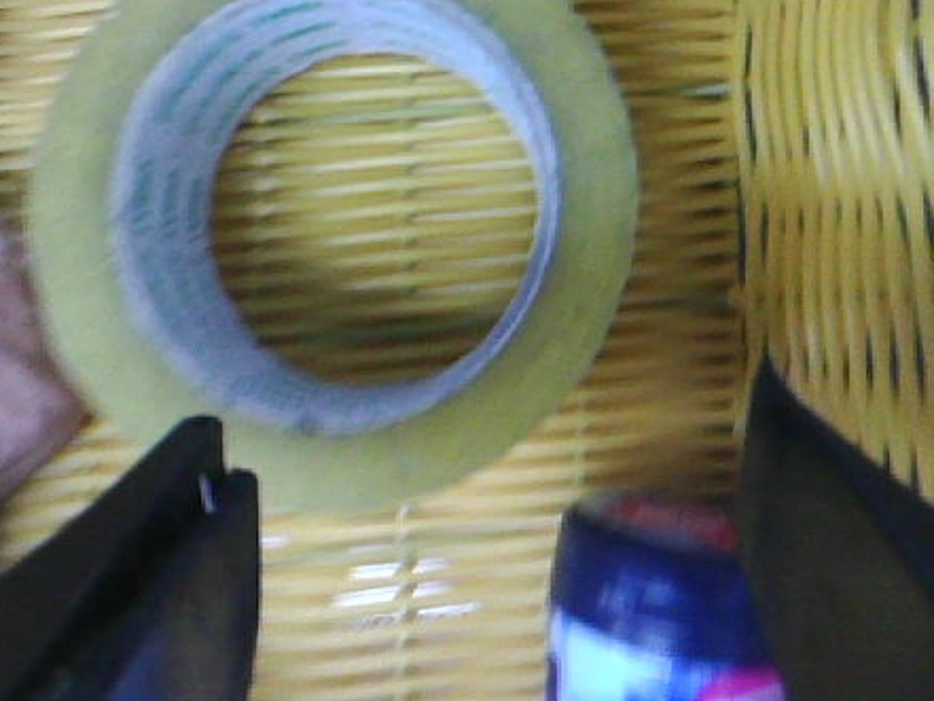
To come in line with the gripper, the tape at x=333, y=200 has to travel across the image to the right.
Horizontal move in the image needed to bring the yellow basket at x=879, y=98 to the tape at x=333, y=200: left.
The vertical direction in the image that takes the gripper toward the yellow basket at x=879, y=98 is up.
